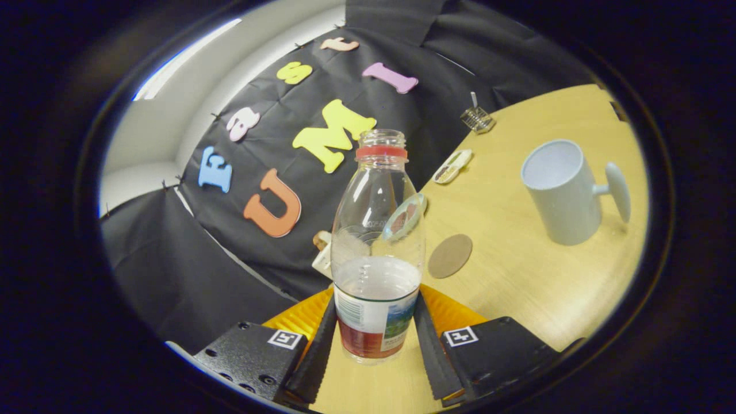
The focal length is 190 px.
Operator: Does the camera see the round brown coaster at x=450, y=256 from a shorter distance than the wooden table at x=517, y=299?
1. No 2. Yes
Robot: 1.
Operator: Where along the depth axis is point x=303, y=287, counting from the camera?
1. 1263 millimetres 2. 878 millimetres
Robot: 2.
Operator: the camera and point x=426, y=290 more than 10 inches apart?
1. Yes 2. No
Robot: 2.
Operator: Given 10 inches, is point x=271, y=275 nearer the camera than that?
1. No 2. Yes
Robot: 1.
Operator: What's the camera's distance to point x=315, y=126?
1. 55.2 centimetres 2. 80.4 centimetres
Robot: 2.
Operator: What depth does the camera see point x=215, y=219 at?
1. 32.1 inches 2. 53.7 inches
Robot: 1.
